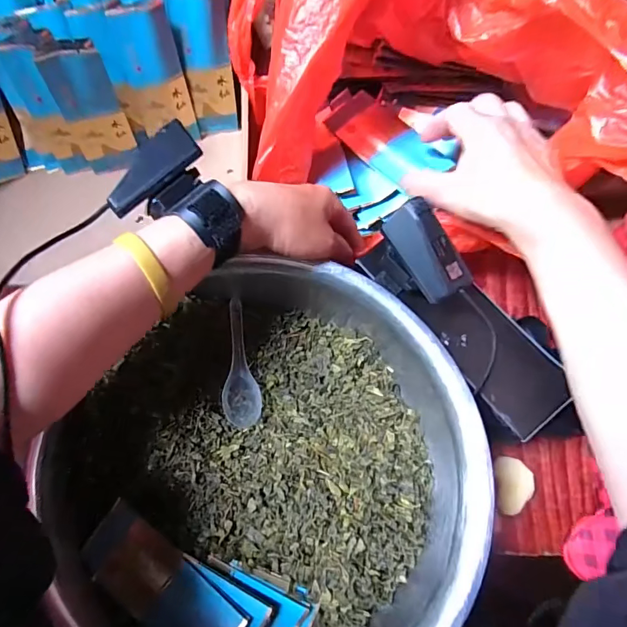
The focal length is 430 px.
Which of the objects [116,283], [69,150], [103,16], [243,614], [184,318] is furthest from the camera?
[69,150]

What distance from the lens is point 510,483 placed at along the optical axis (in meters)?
0.41

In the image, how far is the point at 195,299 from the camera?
0.36 meters

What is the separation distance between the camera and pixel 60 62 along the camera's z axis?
35.9 cm

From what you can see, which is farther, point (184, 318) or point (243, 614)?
point (184, 318)

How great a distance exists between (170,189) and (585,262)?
10.73 inches

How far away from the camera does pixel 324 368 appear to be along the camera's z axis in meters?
0.38

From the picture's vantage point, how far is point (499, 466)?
0.41m

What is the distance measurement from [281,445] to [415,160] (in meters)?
0.29

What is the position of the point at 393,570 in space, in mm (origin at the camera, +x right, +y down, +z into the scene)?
(58, 195, 316)

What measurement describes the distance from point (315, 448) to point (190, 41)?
0.39m

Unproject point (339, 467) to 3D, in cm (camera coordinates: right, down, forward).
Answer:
(1.8, 12.0, 32.3)

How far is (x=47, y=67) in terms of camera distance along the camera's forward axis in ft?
1.18

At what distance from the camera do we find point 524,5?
0.34 m

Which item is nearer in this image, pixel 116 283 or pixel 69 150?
pixel 116 283

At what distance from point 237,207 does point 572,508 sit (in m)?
0.40

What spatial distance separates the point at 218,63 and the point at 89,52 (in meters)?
0.13

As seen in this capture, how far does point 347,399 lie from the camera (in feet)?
1.21

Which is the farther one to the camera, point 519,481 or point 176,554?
point 519,481

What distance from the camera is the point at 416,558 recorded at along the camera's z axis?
32.9 cm

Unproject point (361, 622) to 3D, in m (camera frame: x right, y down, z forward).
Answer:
(0.034, 0.234, 0.307)

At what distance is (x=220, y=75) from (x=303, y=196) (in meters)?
0.22

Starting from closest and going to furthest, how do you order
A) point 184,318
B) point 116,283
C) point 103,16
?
point 116,283, point 184,318, point 103,16
